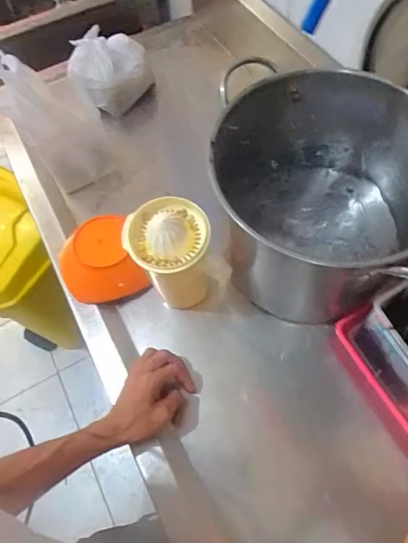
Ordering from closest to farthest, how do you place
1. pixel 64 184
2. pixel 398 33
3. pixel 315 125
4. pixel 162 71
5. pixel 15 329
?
pixel 398 33
pixel 315 125
pixel 64 184
pixel 162 71
pixel 15 329

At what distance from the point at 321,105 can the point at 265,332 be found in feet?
1.23

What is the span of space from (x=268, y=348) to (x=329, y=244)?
19.5 cm

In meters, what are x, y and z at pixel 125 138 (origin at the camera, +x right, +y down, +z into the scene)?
(-0.181, -0.308, 0.887)

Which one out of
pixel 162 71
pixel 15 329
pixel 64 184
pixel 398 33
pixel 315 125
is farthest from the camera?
pixel 15 329

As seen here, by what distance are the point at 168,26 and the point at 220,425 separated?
2.993 ft

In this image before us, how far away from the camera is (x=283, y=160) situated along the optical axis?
66.6 centimetres

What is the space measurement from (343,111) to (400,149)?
0.347 ft

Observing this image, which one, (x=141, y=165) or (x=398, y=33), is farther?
(x=141, y=165)

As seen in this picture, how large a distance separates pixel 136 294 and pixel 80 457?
264 mm

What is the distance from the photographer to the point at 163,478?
0.56m

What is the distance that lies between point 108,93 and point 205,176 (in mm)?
315

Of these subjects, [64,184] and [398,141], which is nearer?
[398,141]

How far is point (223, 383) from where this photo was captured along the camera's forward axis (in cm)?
62.4

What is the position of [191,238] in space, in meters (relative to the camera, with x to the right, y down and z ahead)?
(-0.017, -0.046, 0.526)

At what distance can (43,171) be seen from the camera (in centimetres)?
73.1

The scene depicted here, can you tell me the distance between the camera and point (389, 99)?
0.53 m

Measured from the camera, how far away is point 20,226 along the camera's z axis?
3.467ft

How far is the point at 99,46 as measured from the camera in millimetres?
853

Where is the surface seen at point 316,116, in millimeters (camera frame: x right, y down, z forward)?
(181, -250, 601)

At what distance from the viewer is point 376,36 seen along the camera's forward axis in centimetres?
51.5

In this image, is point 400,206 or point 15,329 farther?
point 15,329

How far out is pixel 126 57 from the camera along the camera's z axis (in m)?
0.86
